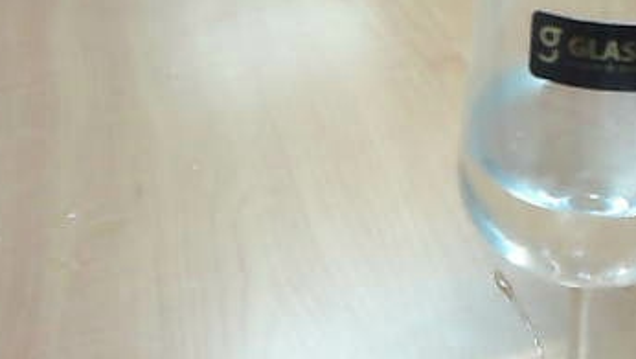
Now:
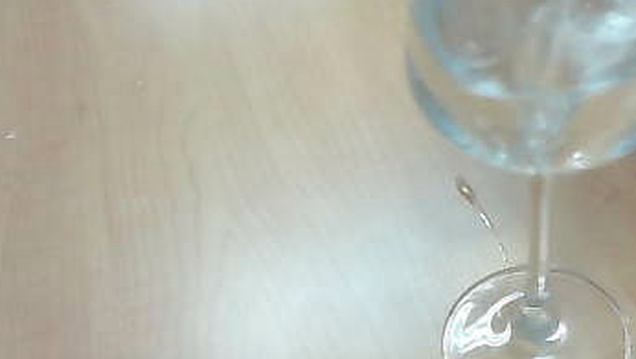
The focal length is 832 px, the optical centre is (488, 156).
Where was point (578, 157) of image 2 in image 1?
[620, 274]
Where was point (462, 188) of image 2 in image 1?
[500, 282]
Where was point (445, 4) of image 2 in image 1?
[500, 129]
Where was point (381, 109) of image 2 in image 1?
[424, 200]
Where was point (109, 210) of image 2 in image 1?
[161, 292]
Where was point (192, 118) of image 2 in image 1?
[243, 203]
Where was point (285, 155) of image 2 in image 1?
[331, 243]
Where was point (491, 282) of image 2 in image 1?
out of view
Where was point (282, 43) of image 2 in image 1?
[331, 132]
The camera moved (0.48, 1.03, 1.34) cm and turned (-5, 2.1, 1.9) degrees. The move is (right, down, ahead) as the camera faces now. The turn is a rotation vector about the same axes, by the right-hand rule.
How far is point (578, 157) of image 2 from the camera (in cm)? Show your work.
In image 1: (620, 274)
Lens distortion: small
With the camera's turn undone = (620, 274) rotated by (5, -2.1, -1.9) degrees = (591, 196)
Shift in y = 196 - 157 = 39 px
Pixels from centre = 196 - 156 = 40 px
Depth = (focal length * move down - pixels from centre * move ahead) / shift = (832 * 1.03 - 40 * 1.34) / 39 = (856.96 - 53.6) / 39 = 803.36 / 39 = 20.6 cm
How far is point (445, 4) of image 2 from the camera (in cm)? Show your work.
In image 1: (500, 129)
Lens distortion: small
With the camera's turn undone = (500, 129) rotated by (5, -2.1, -1.9) degrees = (467, 56)
Shift in y = 56 - 4 = 52 px
Pixels from centre = 56 - 156 = -100 px
Depth = (focal length * move down - pixels from centre * move ahead) / shift = (832 * 1.03 - (-100) * 1.34) / 52 = (856.96 - (-134)) / 52 = 990.96 / 52 = 19.1 cm
